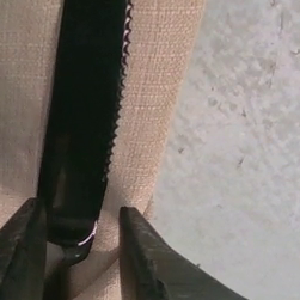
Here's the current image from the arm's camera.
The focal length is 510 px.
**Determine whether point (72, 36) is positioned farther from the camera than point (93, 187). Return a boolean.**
False

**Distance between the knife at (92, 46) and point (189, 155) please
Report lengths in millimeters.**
58mm.

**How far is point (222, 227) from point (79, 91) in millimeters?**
83mm.

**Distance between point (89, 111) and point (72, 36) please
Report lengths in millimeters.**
20mm.

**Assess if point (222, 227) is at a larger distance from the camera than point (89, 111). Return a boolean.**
True

